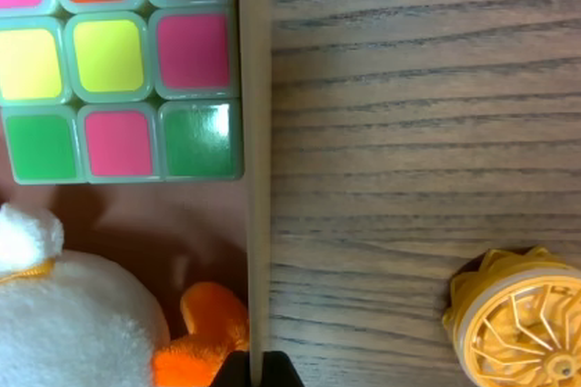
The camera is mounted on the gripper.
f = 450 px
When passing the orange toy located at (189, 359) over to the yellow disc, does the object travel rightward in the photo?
yes
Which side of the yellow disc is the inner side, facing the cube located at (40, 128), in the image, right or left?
left
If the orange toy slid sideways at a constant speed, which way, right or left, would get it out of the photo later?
right
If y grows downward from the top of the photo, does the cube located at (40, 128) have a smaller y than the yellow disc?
yes
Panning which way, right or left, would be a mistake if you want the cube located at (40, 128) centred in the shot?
right
